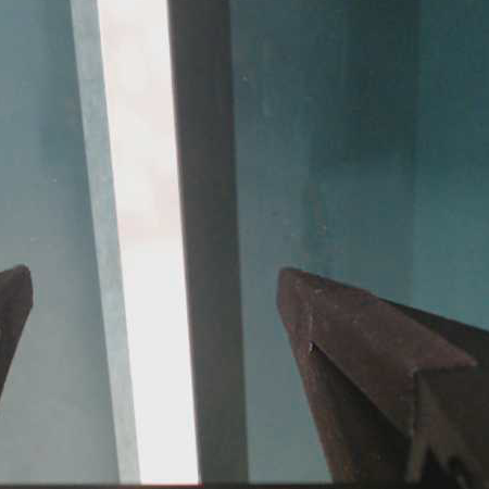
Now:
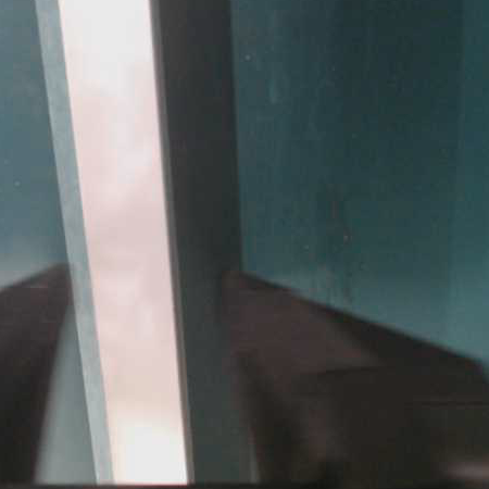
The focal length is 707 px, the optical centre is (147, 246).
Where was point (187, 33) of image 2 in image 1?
[196, 59]
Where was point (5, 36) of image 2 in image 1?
[48, 61]
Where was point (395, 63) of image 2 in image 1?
[364, 84]
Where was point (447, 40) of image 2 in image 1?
[406, 66]
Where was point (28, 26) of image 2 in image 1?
[67, 53]
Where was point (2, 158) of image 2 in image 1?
[43, 160]
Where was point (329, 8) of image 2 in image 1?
[311, 39]
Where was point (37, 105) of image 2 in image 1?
[73, 117]
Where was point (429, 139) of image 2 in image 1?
[393, 146]
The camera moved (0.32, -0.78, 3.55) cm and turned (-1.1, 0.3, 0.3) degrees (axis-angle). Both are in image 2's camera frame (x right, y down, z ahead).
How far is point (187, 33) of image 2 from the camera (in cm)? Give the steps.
In image 1: (196, 59)
Lens distortion: small
Without the rotation = (196, 59) rotated by (1.1, -0.3, -0.3) degrees = (192, 44)
Parallax in y = 44 - 33 = 11 px
Pixels from centre = 44 - 246 = -202 px
Depth = (focal length × move down - pixels from centre × move ahead) / parallax = (707 × (-0.78) - (-202) × 3.55) / 11 = (-551.46 - (-717.1)) / 11 = 165.64 / 11 = 15.1 cm
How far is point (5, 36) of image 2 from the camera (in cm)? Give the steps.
In image 1: (48, 61)
Lens distortion: small
Without the rotation = (48, 61) rotated by (1.1, -0.3, -0.3) degrees = (43, 47)
Parallax in x = 43 - 5 = 38 px
Pixels from centre = 43 - 147 = -104 px
Depth = (focal length × move right - pixels from centre × move ahead) / parallax = (707 × 0.32 - (-104) × 3.55) / 38 = (226.24 - (-369.2)) / 38 = 595.44 / 38 = 15.7 cm
